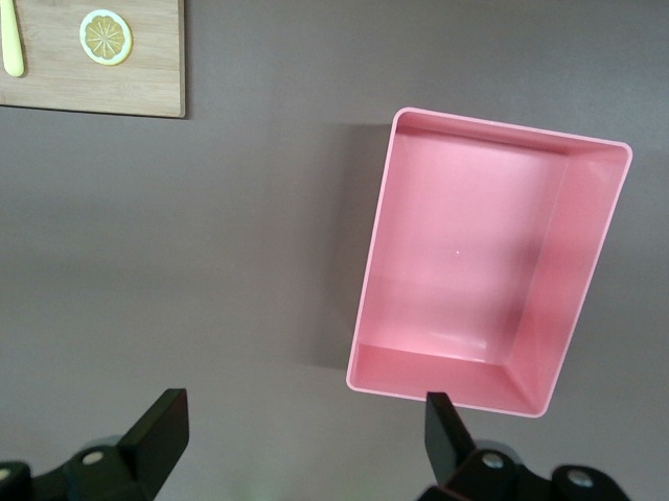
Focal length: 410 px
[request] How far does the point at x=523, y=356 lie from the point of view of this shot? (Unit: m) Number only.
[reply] 0.537
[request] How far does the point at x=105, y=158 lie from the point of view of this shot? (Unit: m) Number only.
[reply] 0.517
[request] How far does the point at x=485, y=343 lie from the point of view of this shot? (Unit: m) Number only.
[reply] 0.566
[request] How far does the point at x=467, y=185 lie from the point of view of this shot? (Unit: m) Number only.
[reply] 0.510
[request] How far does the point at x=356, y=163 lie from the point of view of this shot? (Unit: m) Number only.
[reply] 0.508
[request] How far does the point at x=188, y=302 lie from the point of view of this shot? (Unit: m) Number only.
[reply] 0.565
